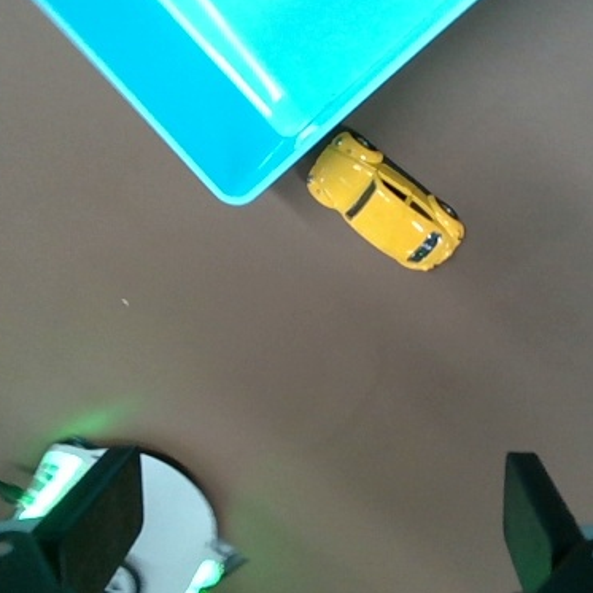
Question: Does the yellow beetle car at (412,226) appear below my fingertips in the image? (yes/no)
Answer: No

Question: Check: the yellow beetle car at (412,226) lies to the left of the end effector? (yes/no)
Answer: No

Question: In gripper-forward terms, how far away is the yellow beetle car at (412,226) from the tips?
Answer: Approx. 22.2 centimeters

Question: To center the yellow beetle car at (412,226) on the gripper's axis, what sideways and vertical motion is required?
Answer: Right by 4.1 centimeters, up by 5.9 centimeters

